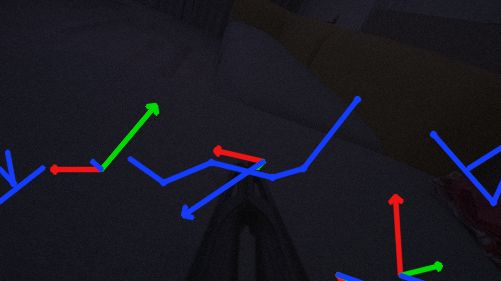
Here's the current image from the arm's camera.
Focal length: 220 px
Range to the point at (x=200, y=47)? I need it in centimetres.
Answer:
225.1
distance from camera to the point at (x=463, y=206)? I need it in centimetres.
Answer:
34.3
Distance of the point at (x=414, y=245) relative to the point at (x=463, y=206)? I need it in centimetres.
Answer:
18.9
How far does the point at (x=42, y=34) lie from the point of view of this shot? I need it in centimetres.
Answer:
113.4
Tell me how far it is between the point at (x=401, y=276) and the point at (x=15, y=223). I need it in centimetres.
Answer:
31.0
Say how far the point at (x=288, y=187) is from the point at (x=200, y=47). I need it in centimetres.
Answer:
231.9
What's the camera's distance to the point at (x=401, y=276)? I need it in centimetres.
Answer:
19.9
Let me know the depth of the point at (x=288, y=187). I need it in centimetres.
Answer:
23.9
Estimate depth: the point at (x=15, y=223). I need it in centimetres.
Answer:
11.5
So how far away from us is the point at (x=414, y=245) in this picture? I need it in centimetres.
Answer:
24.2
